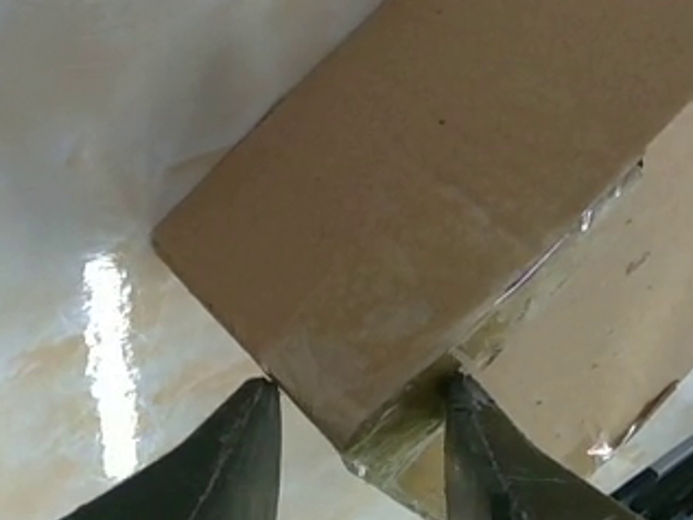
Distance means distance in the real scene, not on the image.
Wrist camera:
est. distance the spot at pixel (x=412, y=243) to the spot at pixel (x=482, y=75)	3.3cm.
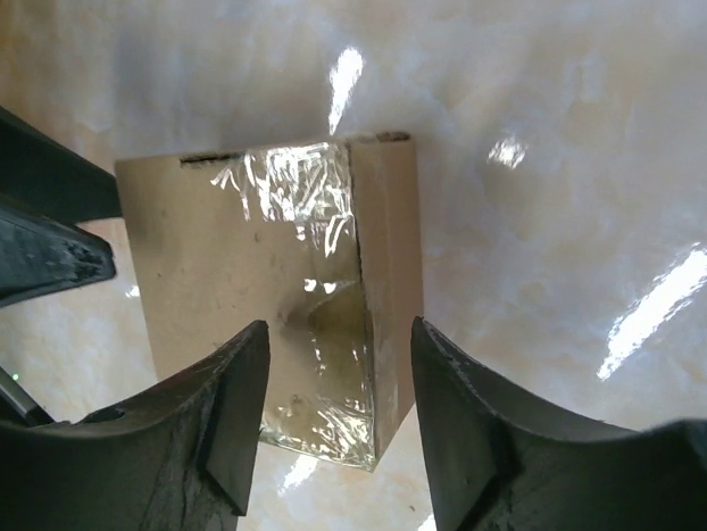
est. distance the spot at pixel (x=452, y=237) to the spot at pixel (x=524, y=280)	3.3cm.
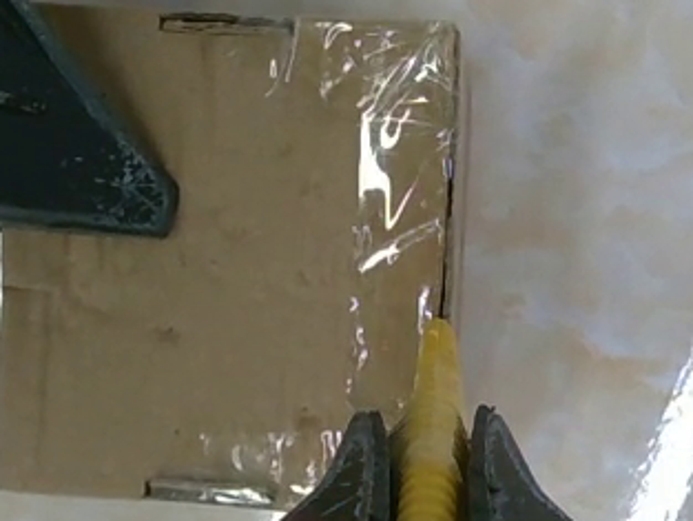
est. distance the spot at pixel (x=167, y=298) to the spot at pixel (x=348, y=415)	4.9cm.
